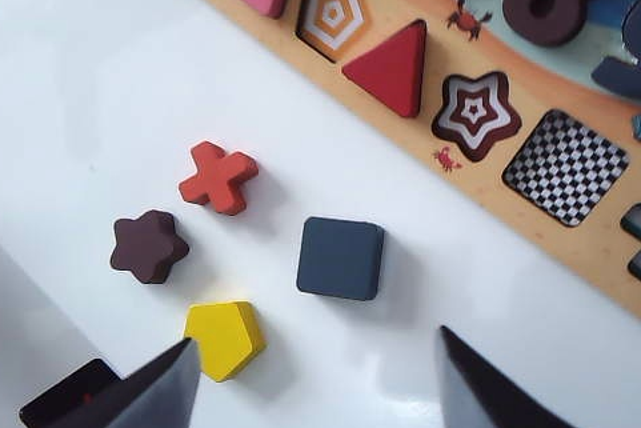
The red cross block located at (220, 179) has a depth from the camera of 27.3 cm.
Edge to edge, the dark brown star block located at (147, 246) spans 3.4 cm.
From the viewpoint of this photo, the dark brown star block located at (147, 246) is 28.1 cm away.
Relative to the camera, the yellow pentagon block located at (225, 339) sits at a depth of 26.7 cm.
